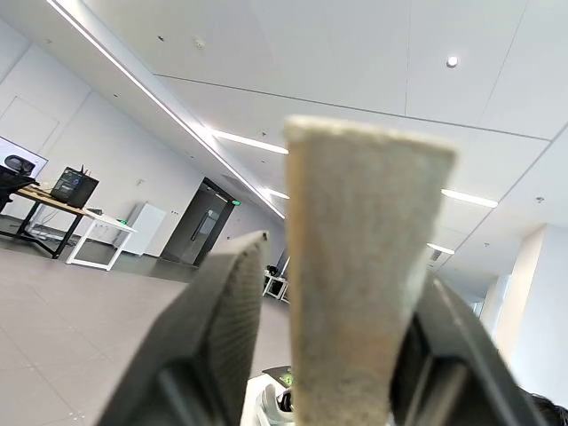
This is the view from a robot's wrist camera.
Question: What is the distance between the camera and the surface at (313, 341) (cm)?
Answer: Roughly 6.2 cm

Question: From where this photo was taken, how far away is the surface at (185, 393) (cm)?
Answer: Roughly 5.6 cm

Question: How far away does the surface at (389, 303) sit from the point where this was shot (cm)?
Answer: Roughly 5.7 cm

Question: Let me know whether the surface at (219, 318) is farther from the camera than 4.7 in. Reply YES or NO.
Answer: NO

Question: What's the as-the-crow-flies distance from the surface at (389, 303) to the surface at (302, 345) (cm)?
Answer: Roughly 2.2 cm

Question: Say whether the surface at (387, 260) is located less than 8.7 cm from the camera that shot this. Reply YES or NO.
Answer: YES

